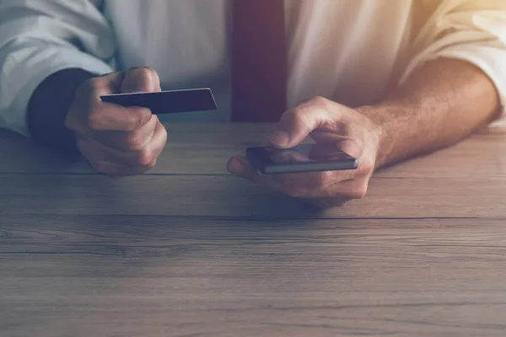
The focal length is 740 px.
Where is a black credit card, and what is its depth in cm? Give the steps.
Pixel: (167, 100)
Edge pixels: (100, 98), (215, 101)
Apparent span = √((215 − 100)² + (101 − 98)²) = 115 px
True span ≈ 8.3 cm
Depth = focal length × true span ÷ apparent span = 740 × 8.3 ÷ 115 = 53.4 cm
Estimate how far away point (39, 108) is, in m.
0.699
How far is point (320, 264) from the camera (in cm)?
50.8
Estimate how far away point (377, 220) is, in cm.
56.5
